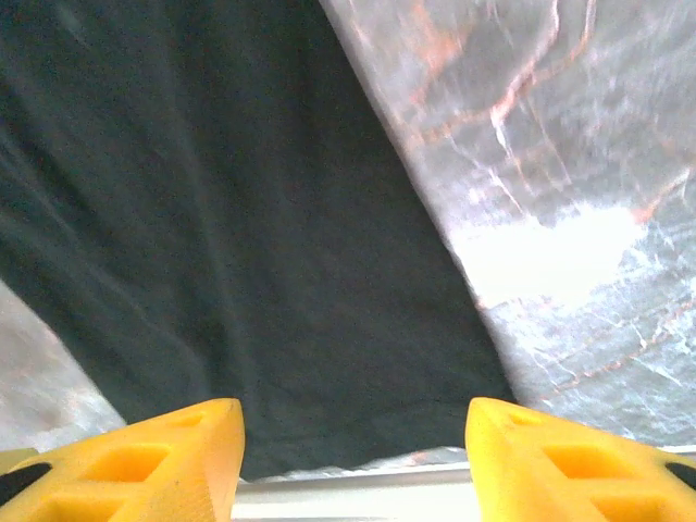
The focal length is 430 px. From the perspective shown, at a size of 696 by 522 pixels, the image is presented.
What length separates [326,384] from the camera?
0.203 metres

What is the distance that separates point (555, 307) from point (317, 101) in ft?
0.365

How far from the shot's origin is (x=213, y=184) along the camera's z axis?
0.174m

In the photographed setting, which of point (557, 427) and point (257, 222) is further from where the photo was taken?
point (257, 222)

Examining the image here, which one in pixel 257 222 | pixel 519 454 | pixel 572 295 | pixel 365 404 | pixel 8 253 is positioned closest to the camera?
pixel 519 454

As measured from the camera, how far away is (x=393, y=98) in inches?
5.48

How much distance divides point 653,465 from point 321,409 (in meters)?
0.166

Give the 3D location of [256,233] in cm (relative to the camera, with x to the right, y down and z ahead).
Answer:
(-4.0, -1.0, 17.7)

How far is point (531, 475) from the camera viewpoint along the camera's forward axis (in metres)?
0.061

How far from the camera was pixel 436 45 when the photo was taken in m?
0.129

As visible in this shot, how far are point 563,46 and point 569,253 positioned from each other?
65 mm

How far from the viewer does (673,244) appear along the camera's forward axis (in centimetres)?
13.2

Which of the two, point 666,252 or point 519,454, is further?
point 666,252

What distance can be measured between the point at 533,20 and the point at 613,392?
0.438ft

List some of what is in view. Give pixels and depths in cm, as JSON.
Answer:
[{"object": "cloth", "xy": [251, 218], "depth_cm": 17.4}]

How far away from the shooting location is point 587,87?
0.121 meters

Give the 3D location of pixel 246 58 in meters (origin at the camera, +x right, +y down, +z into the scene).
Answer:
(-0.037, -0.070, 0.148)

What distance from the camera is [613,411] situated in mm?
162
